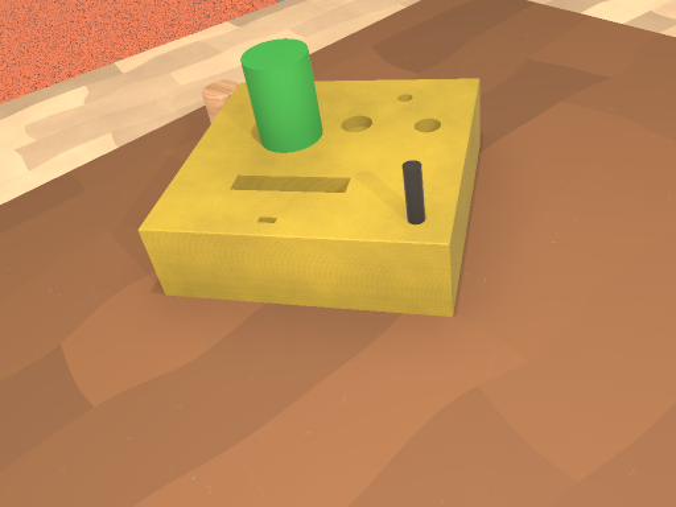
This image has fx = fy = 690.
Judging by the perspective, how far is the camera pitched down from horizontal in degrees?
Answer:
40
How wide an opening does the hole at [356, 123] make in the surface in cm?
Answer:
1.8
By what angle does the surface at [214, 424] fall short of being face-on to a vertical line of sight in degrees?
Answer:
0
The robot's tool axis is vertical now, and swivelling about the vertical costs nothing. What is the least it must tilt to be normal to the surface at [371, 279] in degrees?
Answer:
90
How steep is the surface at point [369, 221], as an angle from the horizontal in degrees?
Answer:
0
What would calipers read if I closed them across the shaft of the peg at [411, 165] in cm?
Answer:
0.8
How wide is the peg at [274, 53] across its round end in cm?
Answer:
3.6
